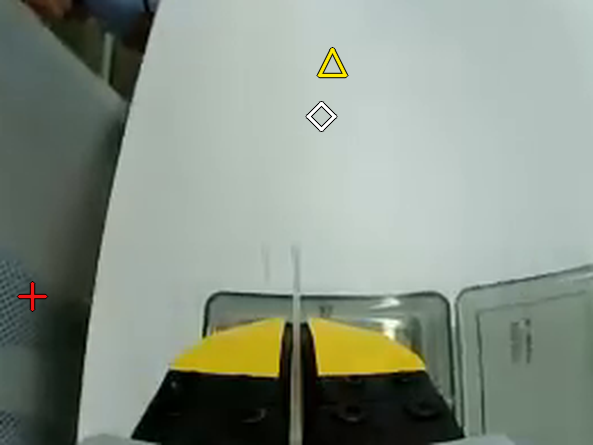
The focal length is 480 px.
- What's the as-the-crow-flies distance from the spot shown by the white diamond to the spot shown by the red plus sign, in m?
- 0.225 metres
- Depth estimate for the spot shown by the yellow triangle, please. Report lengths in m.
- 0.335 metres
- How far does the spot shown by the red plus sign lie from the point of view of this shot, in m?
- 0.268 metres
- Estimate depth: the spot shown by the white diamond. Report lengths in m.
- 0.317 metres
